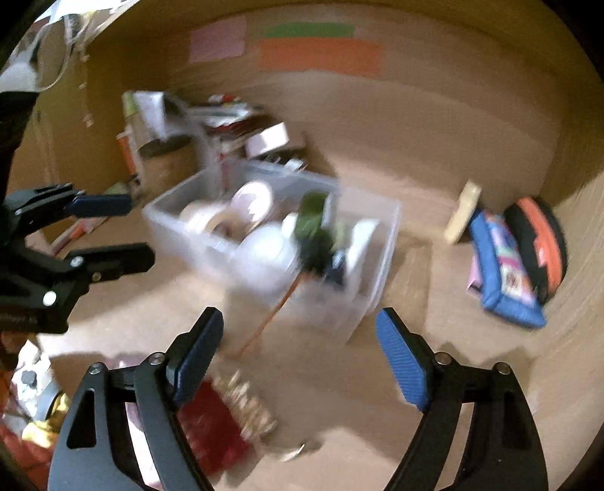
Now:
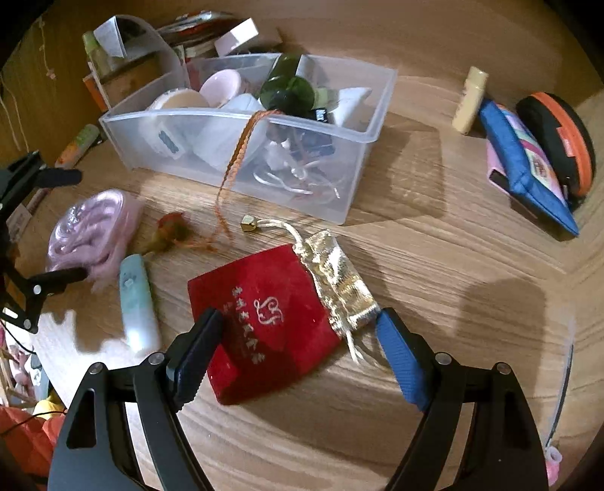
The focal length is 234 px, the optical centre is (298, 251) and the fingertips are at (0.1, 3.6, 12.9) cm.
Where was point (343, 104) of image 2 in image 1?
[356, 245]
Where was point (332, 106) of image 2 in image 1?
[347, 246]
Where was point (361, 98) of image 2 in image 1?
[372, 235]
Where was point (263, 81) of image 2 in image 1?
[289, 208]
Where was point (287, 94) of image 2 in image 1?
[314, 241]
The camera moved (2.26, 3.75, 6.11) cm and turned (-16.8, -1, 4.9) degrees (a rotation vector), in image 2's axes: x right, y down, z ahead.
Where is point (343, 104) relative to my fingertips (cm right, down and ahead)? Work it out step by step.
In image 1: (356, 245)
Lens distortion: too large to triangulate
Depth by eye ≈ 14.9 cm
Right of the camera ≈ 3.4 cm
Down from the camera ≈ -11.1 cm
From the fingertips = (right, down, depth) − fingertips = (3.4, -11.1, 14.9) − (0.1, 3.6, 12.9) = (3.3, -14.7, 2.0) cm
Between the fingers? no
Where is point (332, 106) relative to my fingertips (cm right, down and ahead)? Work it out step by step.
In image 1: (347, 246)
Lens distortion: too large to triangulate
Depth by eye ≈ 14.9 cm
Right of the camera ≈ 2.5 cm
Down from the camera ≈ -10.8 cm
From the fingertips = (right, down, depth) − fingertips = (2.5, -10.8, 14.9) − (0.1, 3.6, 12.9) = (2.4, -14.4, 2.0) cm
Between the fingers? no
